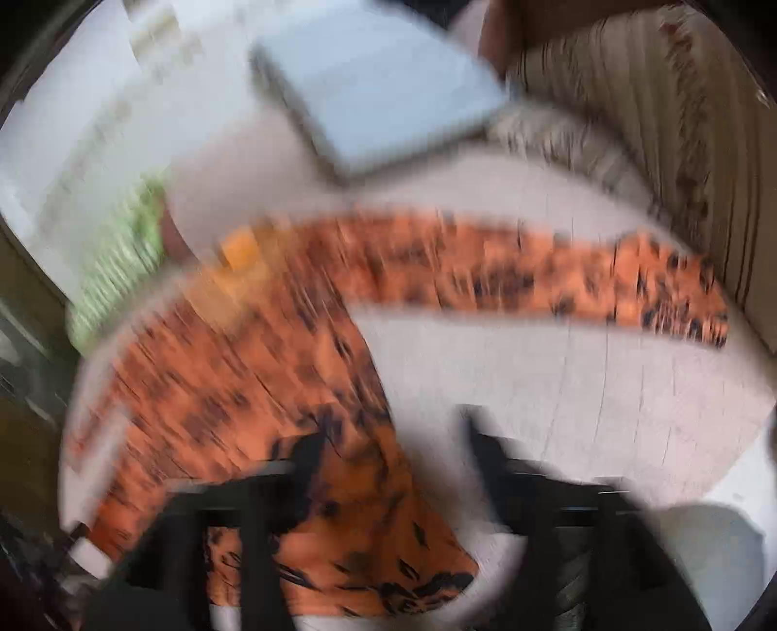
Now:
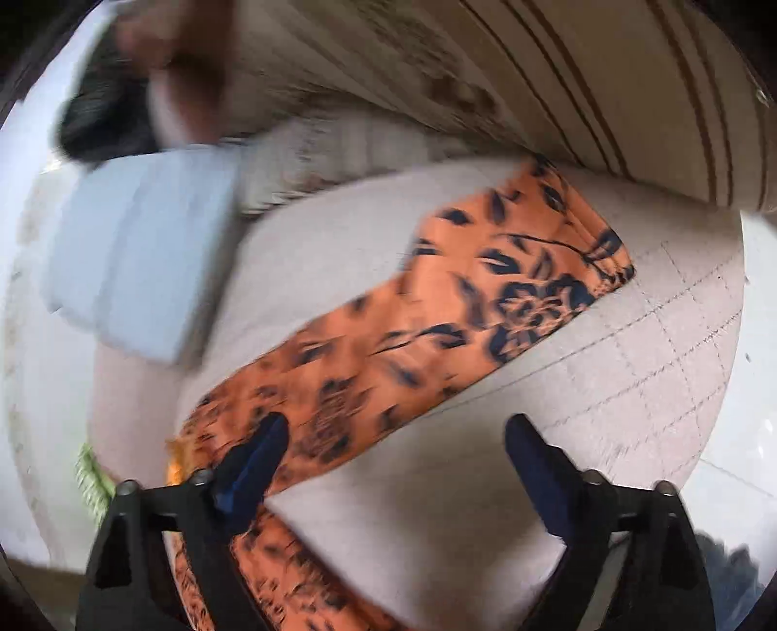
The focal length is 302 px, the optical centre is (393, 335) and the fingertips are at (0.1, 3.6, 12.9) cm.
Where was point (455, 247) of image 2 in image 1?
[646, 259]
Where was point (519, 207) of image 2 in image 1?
[683, 271]
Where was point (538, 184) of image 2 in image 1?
[699, 269]
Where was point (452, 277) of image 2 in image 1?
[638, 269]
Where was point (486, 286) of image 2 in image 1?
[652, 288]
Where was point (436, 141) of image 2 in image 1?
[657, 205]
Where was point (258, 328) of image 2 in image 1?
[458, 201]
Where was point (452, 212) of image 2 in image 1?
[653, 241]
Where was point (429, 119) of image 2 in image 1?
[664, 190]
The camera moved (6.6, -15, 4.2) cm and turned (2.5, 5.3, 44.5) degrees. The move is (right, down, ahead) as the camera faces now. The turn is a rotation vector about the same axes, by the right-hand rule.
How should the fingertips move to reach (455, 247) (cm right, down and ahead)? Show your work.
Match in image 1: (646, 259)
Lens distortion: too large to triangulate
Depth ≈ 18.6 cm
Right of the camera ≈ 4.0 cm
Down from the camera ≈ -5.7 cm
From the fingertips = (right, down, depth) - fingertips = (4.0, -5.7, 18.6) - (0.1, 3.6, 12.9) = (3.9, -9.3, 5.7) cm
Between the fingers? no
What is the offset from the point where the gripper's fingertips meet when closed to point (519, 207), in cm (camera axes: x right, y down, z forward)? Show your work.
Match in image 1: (683, 271)
Lens distortion: too large to triangulate
Depth ≈ 17.2 cm
Right of the camera ≈ 8.2 cm
Down from the camera ≈ -8.4 cm
From the fingertips = (right, down, depth) - fingertips = (8.2, -8.4, 17.2) - (0.1, 3.6, 12.9) = (8.1, -12.0, 4.3) cm
Between the fingers? no
